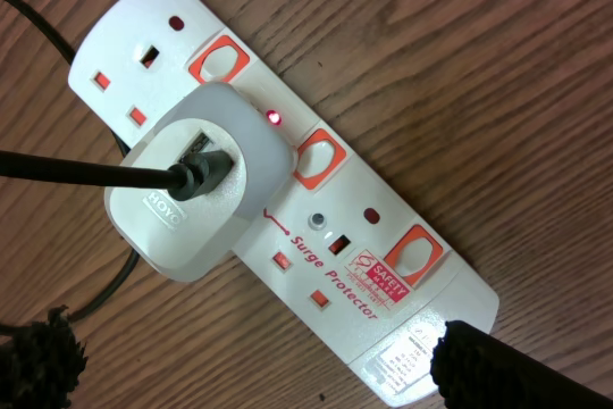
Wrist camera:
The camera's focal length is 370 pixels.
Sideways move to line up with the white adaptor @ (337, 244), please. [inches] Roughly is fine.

right by 1 in

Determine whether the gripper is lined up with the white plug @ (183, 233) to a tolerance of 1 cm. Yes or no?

no

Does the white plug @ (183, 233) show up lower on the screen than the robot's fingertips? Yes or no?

no

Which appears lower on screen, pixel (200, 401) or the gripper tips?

pixel (200, 401)

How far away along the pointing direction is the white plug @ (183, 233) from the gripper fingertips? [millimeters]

about 34 mm

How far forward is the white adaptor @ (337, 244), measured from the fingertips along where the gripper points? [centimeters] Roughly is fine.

about 5 cm

